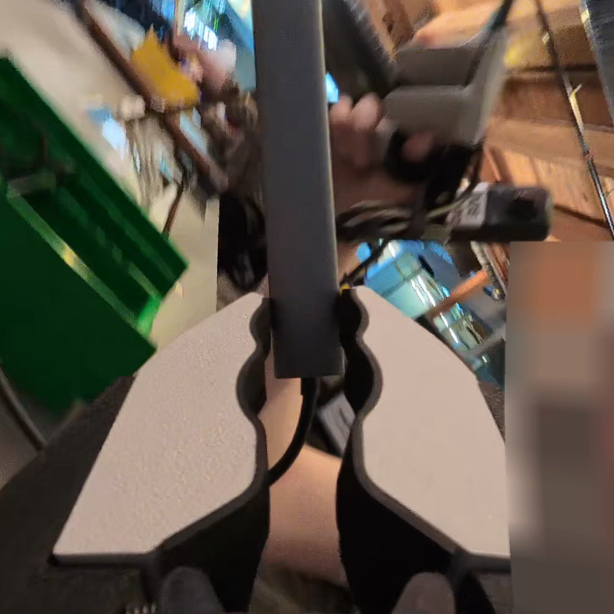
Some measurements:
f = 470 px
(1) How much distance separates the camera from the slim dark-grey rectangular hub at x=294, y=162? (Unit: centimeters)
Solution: 14.1 centimeters
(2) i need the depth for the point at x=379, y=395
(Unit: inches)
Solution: 3.5 inches
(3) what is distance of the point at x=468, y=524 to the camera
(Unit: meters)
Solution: 0.065 meters
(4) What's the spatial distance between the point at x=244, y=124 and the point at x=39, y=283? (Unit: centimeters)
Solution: 189.7 centimeters
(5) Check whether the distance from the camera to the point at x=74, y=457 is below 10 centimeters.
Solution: yes
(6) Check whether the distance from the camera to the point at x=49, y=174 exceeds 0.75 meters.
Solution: no
